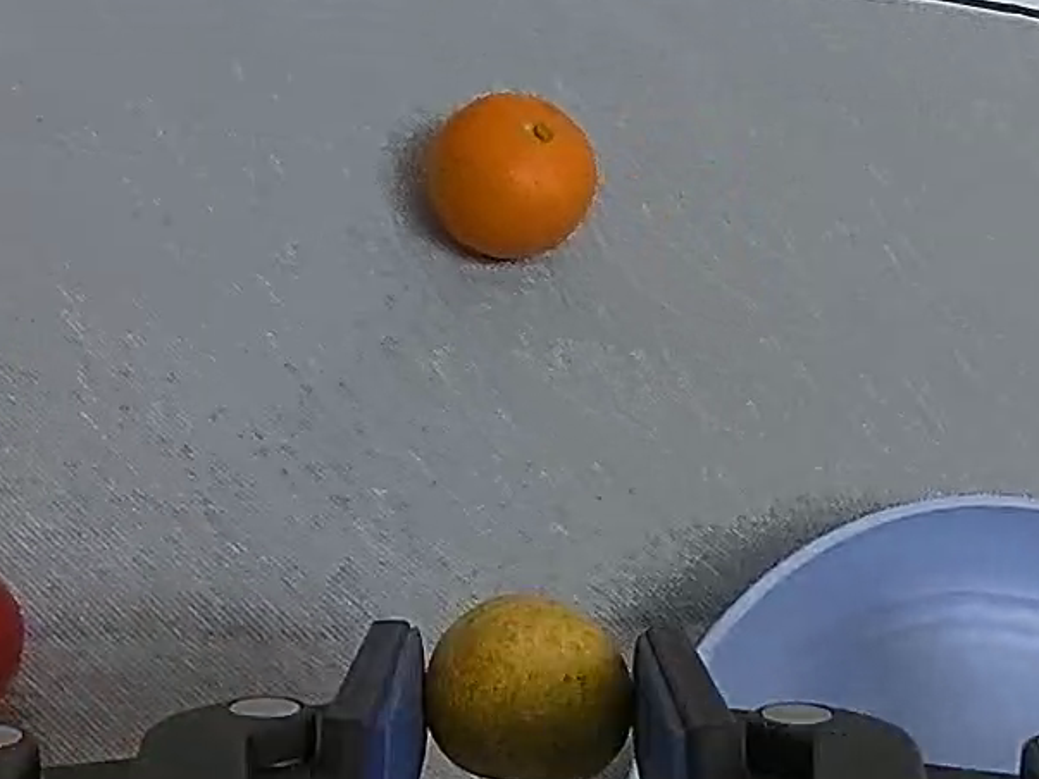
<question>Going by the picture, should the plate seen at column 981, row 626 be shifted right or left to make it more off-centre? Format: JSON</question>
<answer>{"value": "right"}</answer>
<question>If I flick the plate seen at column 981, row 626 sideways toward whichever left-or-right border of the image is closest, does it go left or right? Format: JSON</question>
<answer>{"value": "right"}</answer>
